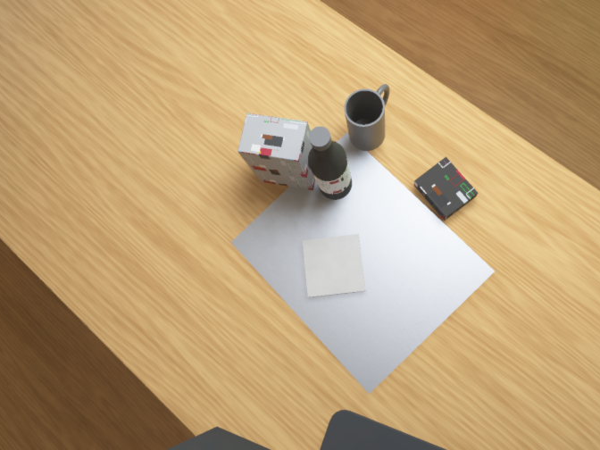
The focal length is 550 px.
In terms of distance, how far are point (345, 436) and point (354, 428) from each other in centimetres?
1.9

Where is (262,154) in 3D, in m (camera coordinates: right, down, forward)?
(-0.057, -0.107, 0.844)

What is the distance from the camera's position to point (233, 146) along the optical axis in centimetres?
103.8

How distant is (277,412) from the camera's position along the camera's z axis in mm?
922

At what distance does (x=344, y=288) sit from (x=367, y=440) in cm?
24.5

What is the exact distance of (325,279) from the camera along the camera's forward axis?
948 mm

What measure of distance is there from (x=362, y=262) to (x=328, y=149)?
0.244 meters

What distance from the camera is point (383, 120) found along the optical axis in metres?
0.907

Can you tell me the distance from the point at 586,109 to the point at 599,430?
1280 millimetres

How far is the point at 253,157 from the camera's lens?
867mm

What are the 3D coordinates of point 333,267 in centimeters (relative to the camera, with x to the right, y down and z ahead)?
(5.8, 7.3, 95.0)

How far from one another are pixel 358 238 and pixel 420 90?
0.978ft

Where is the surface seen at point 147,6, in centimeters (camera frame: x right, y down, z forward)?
(-31.2, -44.7, 113.4)

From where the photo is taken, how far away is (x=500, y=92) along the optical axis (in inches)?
73.19

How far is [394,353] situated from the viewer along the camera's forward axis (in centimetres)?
91.0

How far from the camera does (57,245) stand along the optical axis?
3.452 ft

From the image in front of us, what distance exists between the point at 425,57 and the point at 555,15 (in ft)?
1.515

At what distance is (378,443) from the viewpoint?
87.8 cm
